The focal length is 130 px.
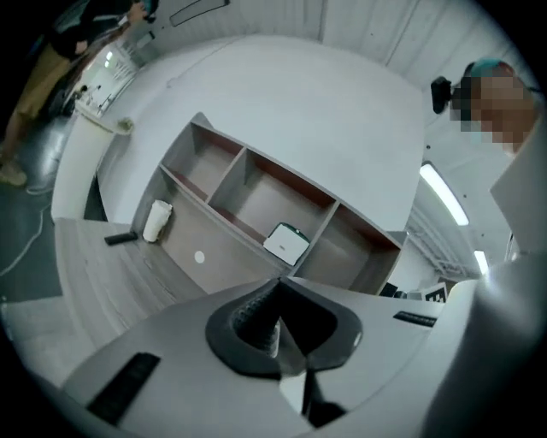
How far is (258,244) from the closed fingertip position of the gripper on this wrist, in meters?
0.22

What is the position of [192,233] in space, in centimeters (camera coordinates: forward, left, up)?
(49.3, 35.0, -7.5)

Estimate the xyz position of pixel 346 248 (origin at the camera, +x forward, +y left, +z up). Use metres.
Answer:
(0.428, -0.262, -0.117)

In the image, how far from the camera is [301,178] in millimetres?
340

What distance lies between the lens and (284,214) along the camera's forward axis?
46.3cm

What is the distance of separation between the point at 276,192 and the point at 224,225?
0.23 meters

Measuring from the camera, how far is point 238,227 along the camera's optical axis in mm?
359

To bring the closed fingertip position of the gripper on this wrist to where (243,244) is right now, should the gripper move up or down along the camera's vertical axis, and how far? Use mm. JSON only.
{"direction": "down", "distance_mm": 50}

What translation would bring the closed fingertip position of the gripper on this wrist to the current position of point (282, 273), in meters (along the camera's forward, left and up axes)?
(0.326, -0.019, -0.149)

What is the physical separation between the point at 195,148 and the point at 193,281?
600 mm

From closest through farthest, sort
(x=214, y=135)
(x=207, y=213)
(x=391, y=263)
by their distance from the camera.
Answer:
(x=391, y=263) < (x=214, y=135) < (x=207, y=213)

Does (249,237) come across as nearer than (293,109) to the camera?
Yes

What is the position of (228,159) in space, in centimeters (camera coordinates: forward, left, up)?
(50.6, 19.6, 24.3)

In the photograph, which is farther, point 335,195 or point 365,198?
point 365,198

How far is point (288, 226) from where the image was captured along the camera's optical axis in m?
0.30

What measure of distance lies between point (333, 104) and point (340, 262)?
73.4 centimetres

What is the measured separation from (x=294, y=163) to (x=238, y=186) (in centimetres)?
23.3

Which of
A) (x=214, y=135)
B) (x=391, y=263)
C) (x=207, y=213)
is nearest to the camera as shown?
(x=391, y=263)

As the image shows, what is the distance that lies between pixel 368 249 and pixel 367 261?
0.05 metres

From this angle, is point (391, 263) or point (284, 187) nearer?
point (391, 263)

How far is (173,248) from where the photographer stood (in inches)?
19.52

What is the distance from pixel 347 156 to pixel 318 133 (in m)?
0.16

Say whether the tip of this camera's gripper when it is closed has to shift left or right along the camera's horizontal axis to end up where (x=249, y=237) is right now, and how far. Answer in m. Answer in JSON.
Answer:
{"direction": "left", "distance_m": 0.075}

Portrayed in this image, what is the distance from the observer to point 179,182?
1.226 ft

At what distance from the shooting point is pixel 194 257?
483 millimetres

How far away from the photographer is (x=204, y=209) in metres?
0.49

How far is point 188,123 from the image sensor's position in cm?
40.0
